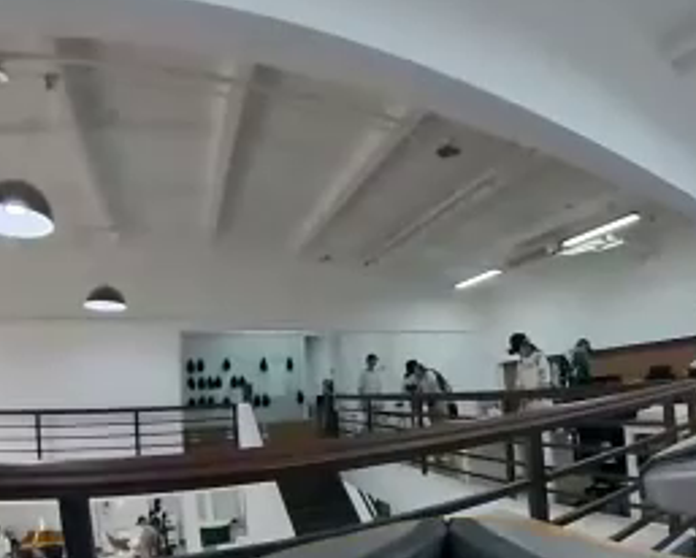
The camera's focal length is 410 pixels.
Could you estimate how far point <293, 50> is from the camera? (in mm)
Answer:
1173mm
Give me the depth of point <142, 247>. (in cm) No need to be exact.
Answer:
584cm
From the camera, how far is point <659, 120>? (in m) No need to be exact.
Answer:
1.97m
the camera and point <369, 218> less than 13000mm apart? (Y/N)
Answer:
Y
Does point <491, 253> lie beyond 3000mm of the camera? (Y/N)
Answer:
Y
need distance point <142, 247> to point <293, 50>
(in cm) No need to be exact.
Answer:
543cm
